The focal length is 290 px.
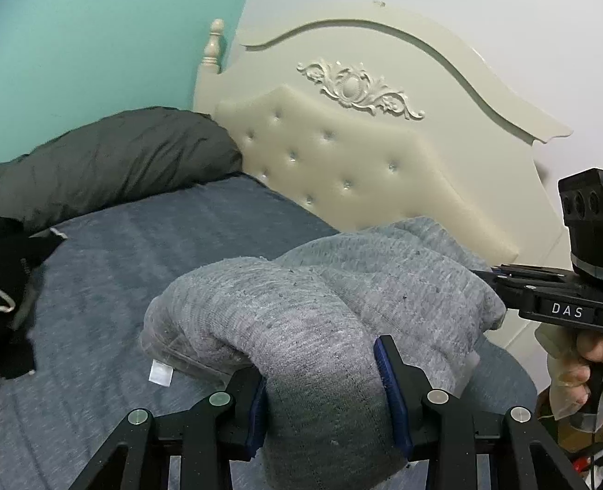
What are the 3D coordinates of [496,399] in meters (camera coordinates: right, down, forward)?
(0.392, 0.311, 0.411)

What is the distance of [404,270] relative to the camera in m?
0.153

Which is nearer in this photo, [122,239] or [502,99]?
[502,99]

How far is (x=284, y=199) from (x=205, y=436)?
82.4 cm

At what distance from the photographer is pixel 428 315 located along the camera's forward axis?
0.446 feet

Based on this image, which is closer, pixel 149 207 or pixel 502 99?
pixel 502 99

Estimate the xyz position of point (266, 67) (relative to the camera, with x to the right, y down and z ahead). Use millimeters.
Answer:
(-124, -571, 780)

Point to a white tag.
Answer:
(160, 372)

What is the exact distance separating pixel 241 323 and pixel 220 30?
4.123 feet

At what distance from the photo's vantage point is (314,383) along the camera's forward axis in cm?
7.8

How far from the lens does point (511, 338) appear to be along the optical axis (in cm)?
53.9

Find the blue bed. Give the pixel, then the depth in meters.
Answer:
(148, 248), 0.612 meters

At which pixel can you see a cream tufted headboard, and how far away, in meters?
(362, 168), 0.676 meters

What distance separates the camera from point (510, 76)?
447mm

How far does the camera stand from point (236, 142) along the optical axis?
0.946 m

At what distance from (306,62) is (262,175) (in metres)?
0.389

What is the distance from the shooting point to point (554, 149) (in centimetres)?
43.4

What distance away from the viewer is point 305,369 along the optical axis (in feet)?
0.261

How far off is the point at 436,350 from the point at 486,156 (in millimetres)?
536

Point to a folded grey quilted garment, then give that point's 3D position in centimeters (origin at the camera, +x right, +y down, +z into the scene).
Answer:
[326,312], at (0.8, 2.3, 9.2)
